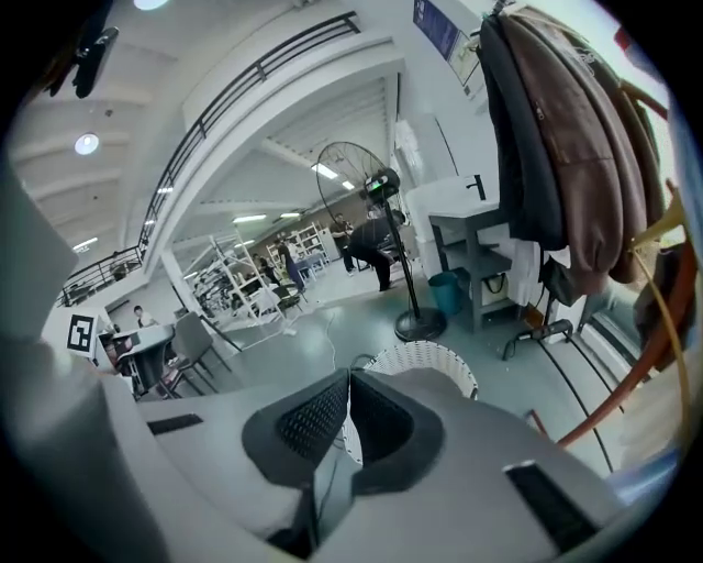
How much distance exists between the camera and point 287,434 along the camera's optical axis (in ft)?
0.192

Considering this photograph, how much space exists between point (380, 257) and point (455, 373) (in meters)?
1.837

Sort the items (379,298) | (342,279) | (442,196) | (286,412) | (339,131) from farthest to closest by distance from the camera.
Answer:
(342,279)
(339,131)
(379,298)
(442,196)
(286,412)

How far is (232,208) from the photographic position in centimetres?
314.6

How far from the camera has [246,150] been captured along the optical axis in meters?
1.523

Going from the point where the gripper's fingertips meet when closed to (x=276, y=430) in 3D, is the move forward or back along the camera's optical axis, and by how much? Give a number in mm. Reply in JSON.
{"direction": "back", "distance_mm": 53}

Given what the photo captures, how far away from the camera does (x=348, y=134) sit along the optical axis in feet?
8.069

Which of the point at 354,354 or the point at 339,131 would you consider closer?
the point at 354,354

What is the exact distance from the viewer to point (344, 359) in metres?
1.193

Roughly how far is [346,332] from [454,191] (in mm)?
1604

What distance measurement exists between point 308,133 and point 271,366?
3.278 meters

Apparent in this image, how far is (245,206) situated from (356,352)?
4.318m

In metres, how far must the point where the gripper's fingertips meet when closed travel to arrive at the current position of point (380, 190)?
1.017

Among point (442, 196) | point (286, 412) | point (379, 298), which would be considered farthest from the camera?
point (379, 298)

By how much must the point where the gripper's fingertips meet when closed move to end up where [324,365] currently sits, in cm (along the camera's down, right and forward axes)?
(55.9, -20.5, 108.8)

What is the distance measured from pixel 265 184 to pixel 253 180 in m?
0.396

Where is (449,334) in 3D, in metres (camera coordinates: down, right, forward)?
(0.332, 0.660, 1.008)

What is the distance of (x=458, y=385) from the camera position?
0.449 metres

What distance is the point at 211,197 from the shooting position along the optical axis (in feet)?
8.039

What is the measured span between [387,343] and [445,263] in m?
0.886

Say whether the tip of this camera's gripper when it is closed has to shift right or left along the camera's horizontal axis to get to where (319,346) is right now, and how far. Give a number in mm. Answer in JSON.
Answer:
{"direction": "left", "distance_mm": 296}

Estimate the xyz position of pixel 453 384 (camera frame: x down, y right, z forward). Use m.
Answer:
(0.350, 0.358, 0.487)

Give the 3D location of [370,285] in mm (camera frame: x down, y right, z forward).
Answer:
(-7, 332, 2973)

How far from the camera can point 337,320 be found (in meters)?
1.778

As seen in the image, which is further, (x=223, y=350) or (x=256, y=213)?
(x=256, y=213)

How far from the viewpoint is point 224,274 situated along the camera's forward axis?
8.161 feet

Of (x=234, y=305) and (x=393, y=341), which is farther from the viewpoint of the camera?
(x=234, y=305)
